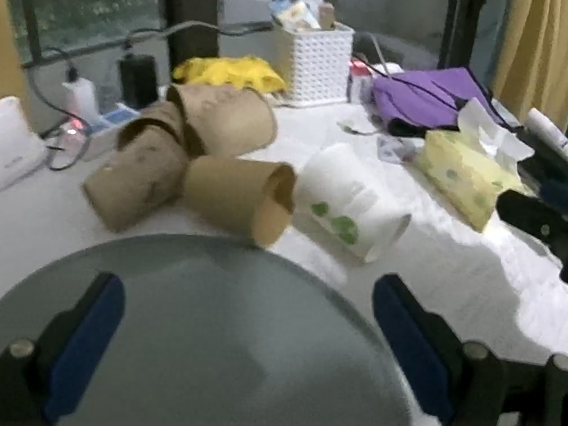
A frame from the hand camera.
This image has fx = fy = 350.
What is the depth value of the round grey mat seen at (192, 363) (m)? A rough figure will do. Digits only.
0.21

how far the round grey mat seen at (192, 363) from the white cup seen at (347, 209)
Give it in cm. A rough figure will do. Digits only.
16

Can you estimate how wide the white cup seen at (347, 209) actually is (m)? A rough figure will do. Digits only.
0.06

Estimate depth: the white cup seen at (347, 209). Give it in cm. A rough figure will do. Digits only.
26

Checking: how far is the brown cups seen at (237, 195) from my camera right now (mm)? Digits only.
266

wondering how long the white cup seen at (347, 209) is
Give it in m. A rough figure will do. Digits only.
0.10

